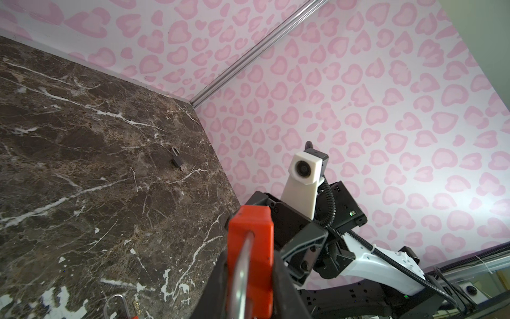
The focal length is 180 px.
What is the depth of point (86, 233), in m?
0.277
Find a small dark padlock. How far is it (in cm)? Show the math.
Pixel: (178, 162)
Endpoints: (172, 147), (180, 168)
Size in pixels = sqrt((180 - 172)^2 + (168 - 147)^2) = 22 px
Actual size: about 6.8 cm
Distance from the camera = focal length * actual size / size in pixels = 180 * 6.8 / 22 = 55.6 cm
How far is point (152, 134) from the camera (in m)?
0.502
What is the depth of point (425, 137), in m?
0.632
